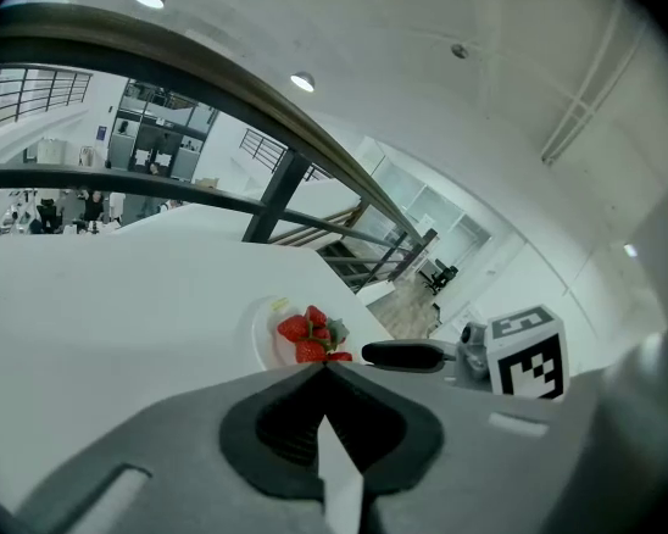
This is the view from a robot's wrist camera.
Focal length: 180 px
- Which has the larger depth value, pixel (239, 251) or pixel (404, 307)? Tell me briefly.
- pixel (404, 307)
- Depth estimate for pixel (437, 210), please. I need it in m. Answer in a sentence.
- I'd say 4.70 m.
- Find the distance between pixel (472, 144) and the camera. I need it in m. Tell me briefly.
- Close to 2.47 m.
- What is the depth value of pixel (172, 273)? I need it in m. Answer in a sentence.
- I'd estimate 0.19 m.
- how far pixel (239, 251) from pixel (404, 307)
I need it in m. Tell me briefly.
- Looks like 3.26 m.
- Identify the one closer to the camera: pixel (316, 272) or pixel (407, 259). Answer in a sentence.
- That would be pixel (316, 272).
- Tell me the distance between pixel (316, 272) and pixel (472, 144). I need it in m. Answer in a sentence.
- It's about 3.87 m.
